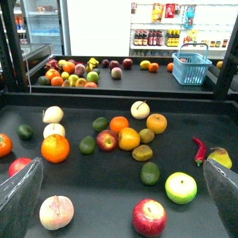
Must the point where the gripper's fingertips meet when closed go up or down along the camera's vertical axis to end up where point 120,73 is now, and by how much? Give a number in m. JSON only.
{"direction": "up", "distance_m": 0.358}

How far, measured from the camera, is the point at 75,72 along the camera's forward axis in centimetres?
148.0

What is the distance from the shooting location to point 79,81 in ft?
4.115

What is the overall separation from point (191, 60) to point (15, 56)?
122.6 centimetres

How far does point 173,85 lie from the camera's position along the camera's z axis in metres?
1.389

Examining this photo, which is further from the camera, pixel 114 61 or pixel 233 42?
pixel 114 61

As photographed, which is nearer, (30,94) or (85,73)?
(30,94)

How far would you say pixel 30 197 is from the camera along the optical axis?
8.3 centimetres

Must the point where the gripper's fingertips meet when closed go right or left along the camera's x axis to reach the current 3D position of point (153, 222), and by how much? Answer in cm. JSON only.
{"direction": "right", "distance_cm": 7.7}

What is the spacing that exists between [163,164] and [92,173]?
9.75 inches

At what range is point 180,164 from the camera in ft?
2.305

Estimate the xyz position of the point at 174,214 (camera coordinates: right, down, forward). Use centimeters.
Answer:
(14.8, 25.7, 53.4)

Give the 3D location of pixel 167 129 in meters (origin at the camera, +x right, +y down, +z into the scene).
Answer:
(0.216, 0.045, 0.895)

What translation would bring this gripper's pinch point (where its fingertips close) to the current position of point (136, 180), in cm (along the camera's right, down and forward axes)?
(5.5, 17.3, 53.2)

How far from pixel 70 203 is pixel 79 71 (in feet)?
3.762

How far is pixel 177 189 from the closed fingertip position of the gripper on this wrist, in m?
0.504

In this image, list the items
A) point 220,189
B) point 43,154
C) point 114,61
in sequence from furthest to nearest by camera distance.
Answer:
point 114,61
point 43,154
point 220,189

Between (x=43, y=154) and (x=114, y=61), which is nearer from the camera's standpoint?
(x=43, y=154)

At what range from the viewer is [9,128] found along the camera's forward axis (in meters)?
0.857

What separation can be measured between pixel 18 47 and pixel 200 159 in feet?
3.248

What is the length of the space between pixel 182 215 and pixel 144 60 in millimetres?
1478

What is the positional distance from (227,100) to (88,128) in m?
0.764

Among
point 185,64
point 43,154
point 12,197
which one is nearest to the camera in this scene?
point 12,197

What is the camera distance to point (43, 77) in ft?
4.241

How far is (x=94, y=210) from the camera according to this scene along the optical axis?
0.535 meters

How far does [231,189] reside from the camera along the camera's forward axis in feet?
0.274

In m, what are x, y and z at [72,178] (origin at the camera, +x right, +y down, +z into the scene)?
(-0.152, 0.192, 0.630)
